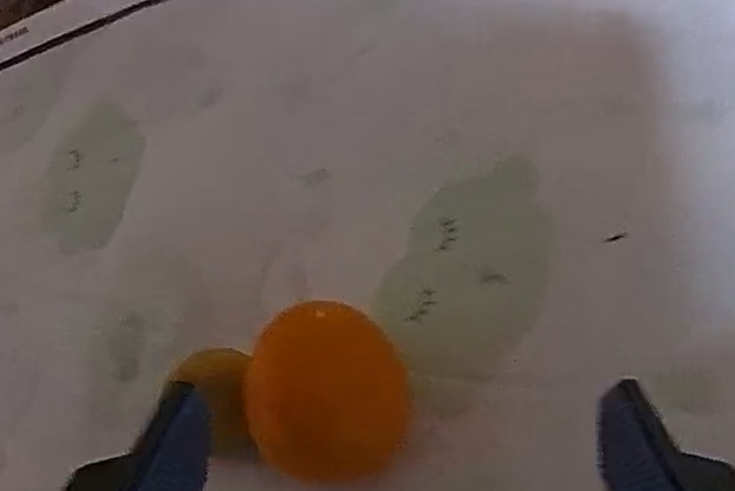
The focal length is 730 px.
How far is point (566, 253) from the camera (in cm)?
18.0
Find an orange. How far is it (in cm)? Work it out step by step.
Position in the image: (324, 393)
Opposite edges: (327, 302), (327, 479)
Apparent size = 479 − 302 = 177 px
Physical size ≈ 3.9 cm
Depth = focal length × physical size ÷ apparent size = 730 × 3.9 ÷ 177 = 16.1 cm
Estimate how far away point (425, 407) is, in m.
0.168
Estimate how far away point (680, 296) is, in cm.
16.4
